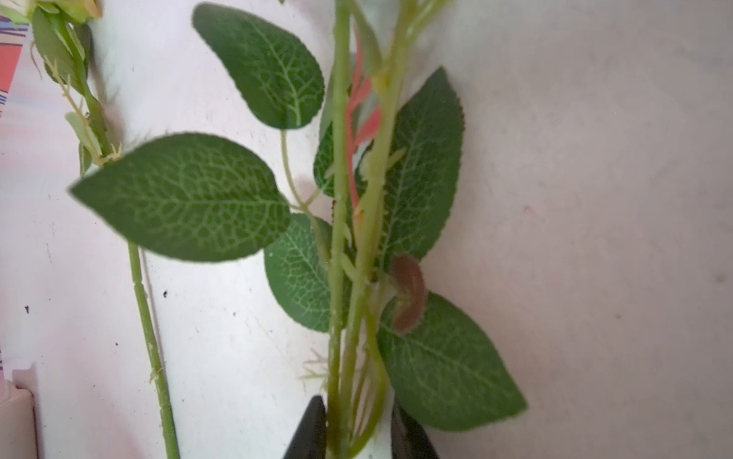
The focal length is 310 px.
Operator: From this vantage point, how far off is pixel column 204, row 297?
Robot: The camera sees pixel column 204, row 297 at a depth of 14.9 centimeters.
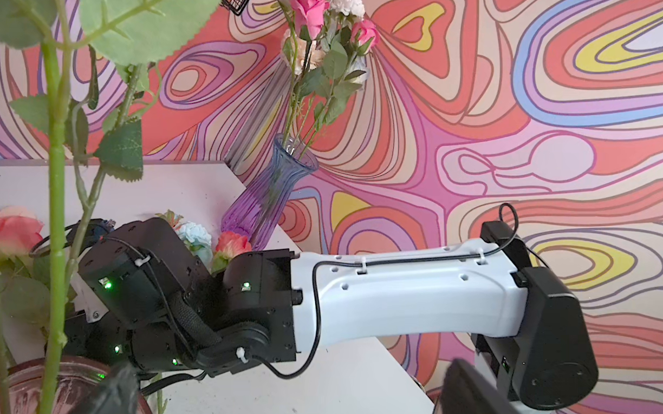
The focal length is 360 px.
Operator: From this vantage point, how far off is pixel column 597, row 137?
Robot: The camera sees pixel column 597, row 137 at a depth of 68.5 centimeters.
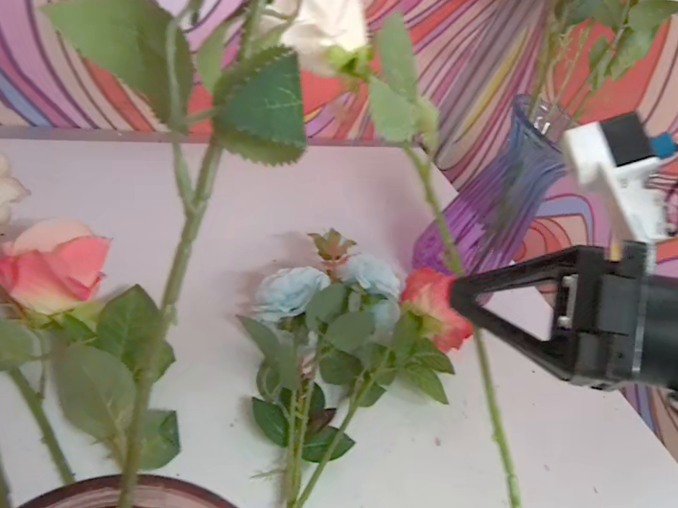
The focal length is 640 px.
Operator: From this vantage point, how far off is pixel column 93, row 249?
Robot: The camera sees pixel column 93, row 249 at a depth of 48.9 centimeters.
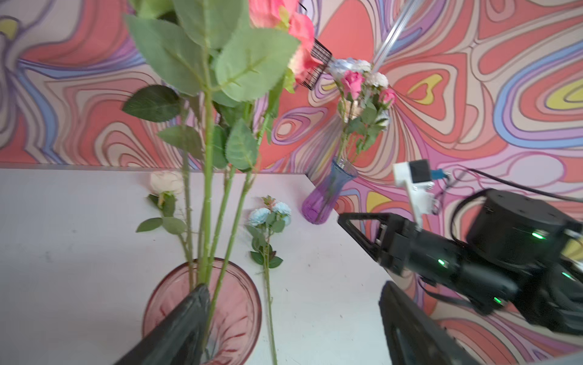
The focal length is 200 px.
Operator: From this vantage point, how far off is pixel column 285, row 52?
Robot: The camera sees pixel column 285, row 52 at a depth of 13.6 centimeters.
